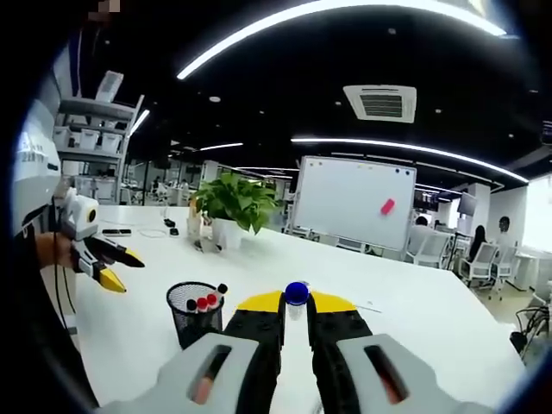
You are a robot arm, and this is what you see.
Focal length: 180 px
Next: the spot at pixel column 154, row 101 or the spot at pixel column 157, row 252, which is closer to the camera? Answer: the spot at pixel column 157, row 252
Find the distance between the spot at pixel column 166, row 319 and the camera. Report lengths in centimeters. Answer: 24.8 cm
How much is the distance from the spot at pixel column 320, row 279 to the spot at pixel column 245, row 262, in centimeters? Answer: 28.6 cm
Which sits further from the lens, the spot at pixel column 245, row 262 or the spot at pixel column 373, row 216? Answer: the spot at pixel column 373, row 216
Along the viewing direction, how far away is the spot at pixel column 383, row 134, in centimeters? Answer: 329.7 cm
